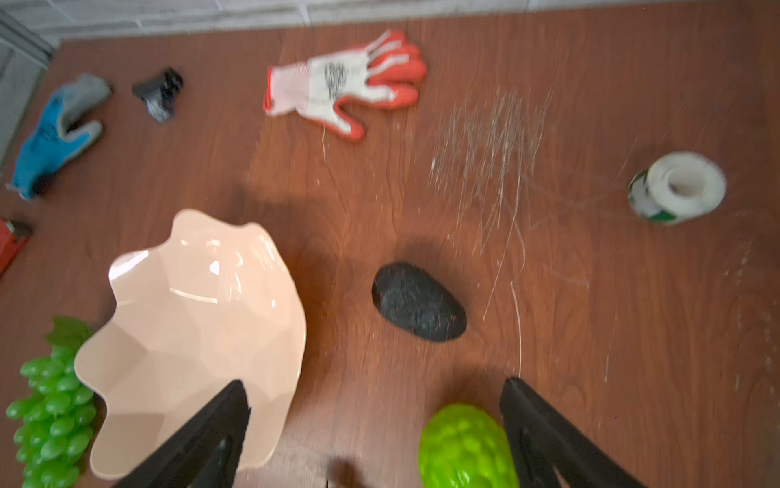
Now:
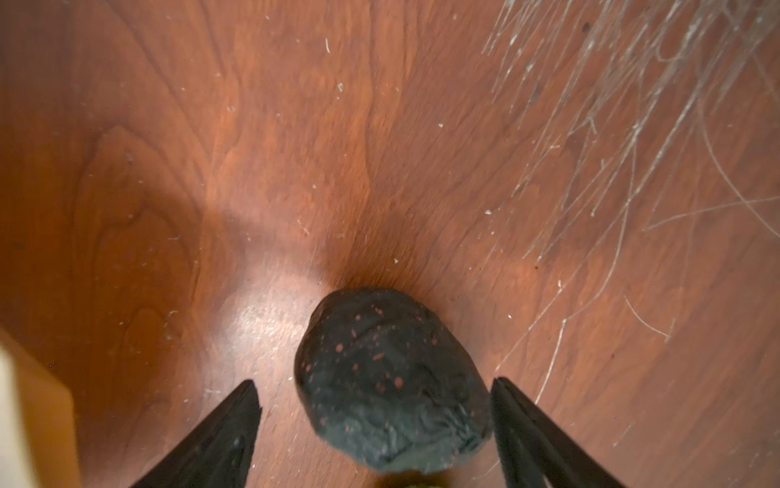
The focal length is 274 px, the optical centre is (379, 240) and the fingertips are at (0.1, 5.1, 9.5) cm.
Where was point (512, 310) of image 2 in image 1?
[478, 281]
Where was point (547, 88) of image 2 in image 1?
[455, 187]
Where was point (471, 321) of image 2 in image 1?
[458, 289]
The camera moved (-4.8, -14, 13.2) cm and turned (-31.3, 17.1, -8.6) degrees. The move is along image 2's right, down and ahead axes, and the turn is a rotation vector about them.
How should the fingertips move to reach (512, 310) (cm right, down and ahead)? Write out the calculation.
Same point in image 1: (478, 281)
Lens distortion: small
Without the rotation = (478, 281) rotated by (31.3, -17.1, 8.6) degrees = (398, 135)
Shift in y = 135 − 310 = -175 px
Pixels from centre = 135 − 240 = -105 px
Depth = (focal length × move down − pixels from centre × move ahead) / shift = (274 × (-14) − (-105) × 13.2) / (-175) = (-3836 − (-1386)) / (-175) = -2450 / (-175) = 14.0 cm
Right of the camera ≈ 6.8 cm
Down from the camera ≈ 3.3 cm
Offset = (right, down, depth) − fingertips = (6.8, 3.3, 14.0) − (0.1, 5.1, 9.5) = (6.7, -1.8, 4.5) cm
If I closed now, would that point be between the fingertips? no
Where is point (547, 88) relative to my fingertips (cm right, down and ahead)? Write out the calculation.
Same point in image 1: (455, 187)
Lens distortion: small
Without the rotation = (455, 187) rotated by (31.3, -17.1, 8.6) degrees = (401, 10)
Shift in x = 401 − 547 = -146 px
Pixels from centre = 401 − 379 = 22 px
Depth = (focal length × move right − pixels from centre × move ahead) / shift = (274 × (-4.8) − 22 × 13.2) / (-146) = (-1315.2 − 290.4) / (-146) = -1605.6 / (-146) = 11.0 cm
Right of the camera ≈ 6.8 cm
Down from the camera ≈ -5.7 cm
Offset = (right, down, depth) − fingertips = (6.8, -5.7, 11.0) − (0.1, 5.1, 9.5) = (6.7, -10.8, 1.5) cm
If I closed now, would that point be between the fingertips? no
